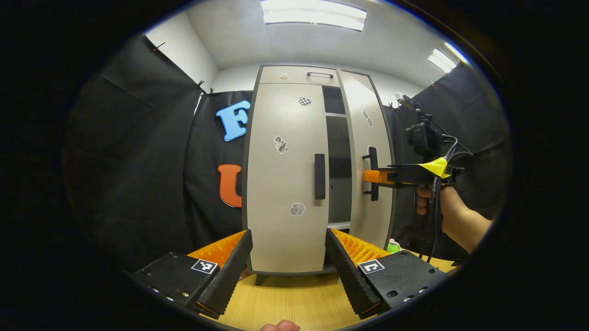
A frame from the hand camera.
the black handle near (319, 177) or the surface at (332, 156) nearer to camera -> Weighing the black handle near (319, 177) against the surface at (332, 156) for camera distance, the nearer is the black handle near (319, 177).
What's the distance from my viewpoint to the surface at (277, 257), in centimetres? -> The photo places the surface at (277, 257) at a depth of 38.9 centimetres.
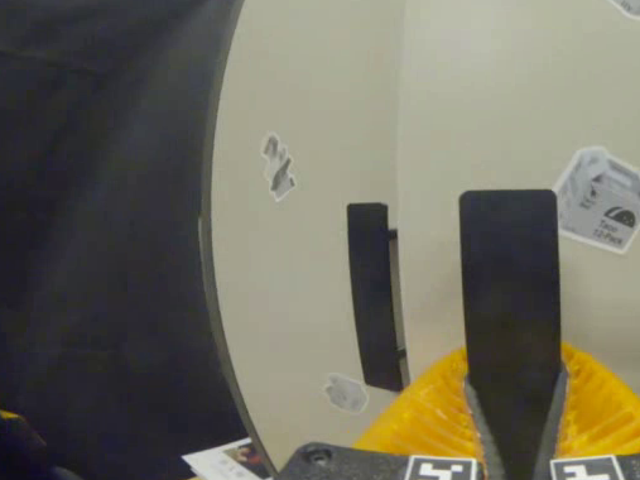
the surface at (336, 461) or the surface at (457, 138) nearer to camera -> Weighing the surface at (336, 461) against the surface at (457, 138) for camera distance, the nearer is the surface at (336, 461).
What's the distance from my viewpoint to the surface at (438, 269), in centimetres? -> The photo places the surface at (438, 269) at a depth of 17.0 centimetres.
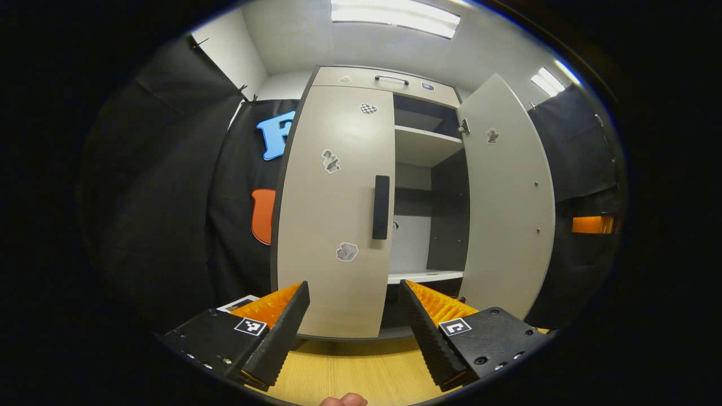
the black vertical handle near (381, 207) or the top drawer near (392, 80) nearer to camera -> Weighing the black vertical handle near (381, 207) against the top drawer near (392, 80) for camera distance, the nearer is the black vertical handle.
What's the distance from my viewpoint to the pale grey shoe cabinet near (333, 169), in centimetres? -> The photo places the pale grey shoe cabinet near (333, 169) at a depth of 38.2 centimetres.
